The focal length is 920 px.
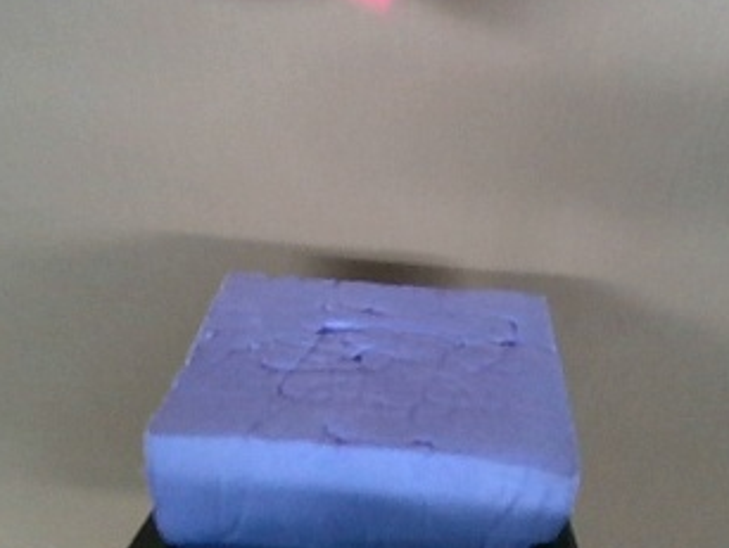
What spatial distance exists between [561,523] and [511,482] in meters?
0.011

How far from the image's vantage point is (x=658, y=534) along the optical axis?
0.767ft

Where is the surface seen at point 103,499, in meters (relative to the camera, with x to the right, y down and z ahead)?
(-0.066, 0.057, 0.241)

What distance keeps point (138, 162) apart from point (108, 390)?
2.30 inches

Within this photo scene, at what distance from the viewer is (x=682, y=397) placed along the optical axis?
22.0 centimetres

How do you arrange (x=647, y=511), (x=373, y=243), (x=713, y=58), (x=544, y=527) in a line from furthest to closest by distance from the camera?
(x=647, y=511) → (x=373, y=243) → (x=713, y=58) → (x=544, y=527)

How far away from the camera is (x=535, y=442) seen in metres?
0.132

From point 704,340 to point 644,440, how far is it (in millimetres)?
29

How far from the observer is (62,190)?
0.696 ft

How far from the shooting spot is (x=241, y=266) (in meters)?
0.216

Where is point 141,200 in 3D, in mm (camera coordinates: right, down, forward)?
(-50, -17, 211)

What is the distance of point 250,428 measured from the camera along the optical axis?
13.0 cm

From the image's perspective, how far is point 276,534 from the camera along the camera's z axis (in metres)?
0.133

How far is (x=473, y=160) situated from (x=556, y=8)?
0.123 feet

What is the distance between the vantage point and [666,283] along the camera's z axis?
0.210 metres

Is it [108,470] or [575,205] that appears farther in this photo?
[108,470]

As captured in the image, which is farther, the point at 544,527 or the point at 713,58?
the point at 713,58

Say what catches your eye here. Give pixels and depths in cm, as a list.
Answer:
- purple block (359,428): 13.2 cm
